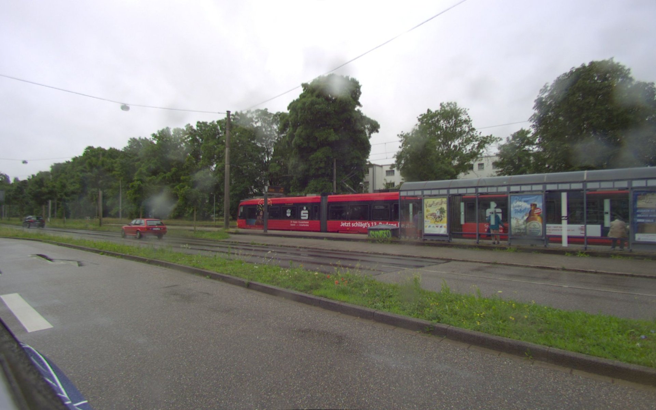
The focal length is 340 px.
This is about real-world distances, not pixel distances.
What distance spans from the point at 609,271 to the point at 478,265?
3.51 meters

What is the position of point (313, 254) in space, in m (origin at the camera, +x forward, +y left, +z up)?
(14.44, 0.38, -2.10)

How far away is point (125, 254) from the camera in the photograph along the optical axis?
11.6 m

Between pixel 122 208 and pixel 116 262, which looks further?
pixel 122 208

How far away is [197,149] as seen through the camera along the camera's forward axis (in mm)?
60423

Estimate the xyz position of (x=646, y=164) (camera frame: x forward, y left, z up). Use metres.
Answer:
(34.73, -33.00, 3.93)

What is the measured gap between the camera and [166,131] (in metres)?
69.8

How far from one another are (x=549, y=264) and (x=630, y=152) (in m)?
35.1

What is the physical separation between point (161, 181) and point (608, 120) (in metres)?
67.3

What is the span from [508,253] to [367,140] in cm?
3025

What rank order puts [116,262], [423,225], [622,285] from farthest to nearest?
[423,225]
[622,285]
[116,262]

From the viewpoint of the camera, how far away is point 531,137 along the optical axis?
53.5 meters

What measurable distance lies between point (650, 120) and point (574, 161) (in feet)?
23.9

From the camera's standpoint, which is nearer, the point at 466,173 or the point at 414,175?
the point at 414,175

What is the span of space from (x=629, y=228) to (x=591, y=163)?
1159 inches

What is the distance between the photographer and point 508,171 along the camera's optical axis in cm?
5448

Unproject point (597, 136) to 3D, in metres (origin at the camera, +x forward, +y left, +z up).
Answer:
(37.15, -29.93, 7.10)

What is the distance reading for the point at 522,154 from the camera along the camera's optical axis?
52.4 m

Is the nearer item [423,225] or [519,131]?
[423,225]

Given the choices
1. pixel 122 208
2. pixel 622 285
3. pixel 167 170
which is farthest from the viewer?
pixel 122 208

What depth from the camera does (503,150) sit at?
53.4 m

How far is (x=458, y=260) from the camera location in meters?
12.6

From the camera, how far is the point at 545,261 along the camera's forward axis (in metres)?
11.7
